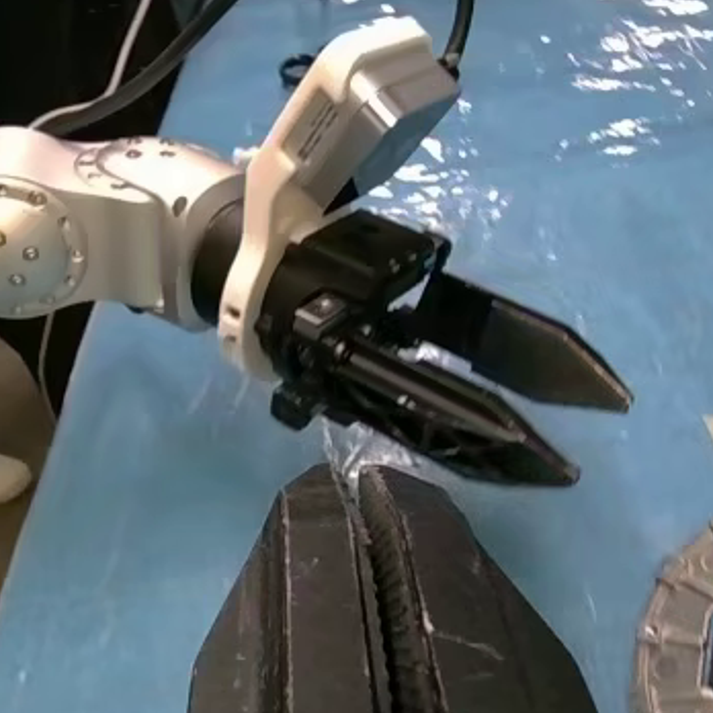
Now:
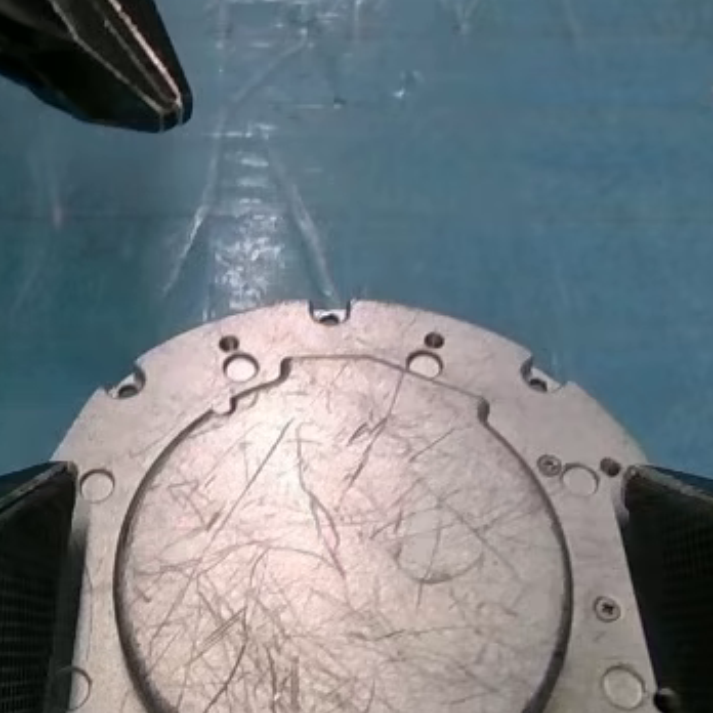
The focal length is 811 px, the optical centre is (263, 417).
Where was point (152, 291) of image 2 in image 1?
hidden
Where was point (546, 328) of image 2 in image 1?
[585, 640]
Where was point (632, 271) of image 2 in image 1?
[647, 586]
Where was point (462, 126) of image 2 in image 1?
hidden
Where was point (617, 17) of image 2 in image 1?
[625, 360]
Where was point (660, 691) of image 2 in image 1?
out of view
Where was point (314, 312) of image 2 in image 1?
hidden
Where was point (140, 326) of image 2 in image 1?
hidden
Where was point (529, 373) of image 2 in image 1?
out of view
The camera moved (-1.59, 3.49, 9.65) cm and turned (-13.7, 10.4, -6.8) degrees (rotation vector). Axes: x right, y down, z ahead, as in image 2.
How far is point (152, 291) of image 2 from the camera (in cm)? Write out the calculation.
Same point in image 1: hidden, so can't triangulate
Depth by eye ≈ 19.5 cm
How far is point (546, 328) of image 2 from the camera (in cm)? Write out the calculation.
Same point in image 1: (585, 640)
Lens distortion: small
With the camera's turn undone = (585, 640) rotated by (13.7, -10.4, 6.8) degrees = (401, 460)
Shift in x = 401 - 546 = -145 px
Pixels from centre = 401 - 263 = 138 px
Depth = (focal length · move right - pixels from centre · move ahead) / shift = (811 · (-1.59) - 138 · 9.65) / (-145) = (-1289.49 - 1331.7) / (-145) = -2621.19 / (-145) = 18.1 cm
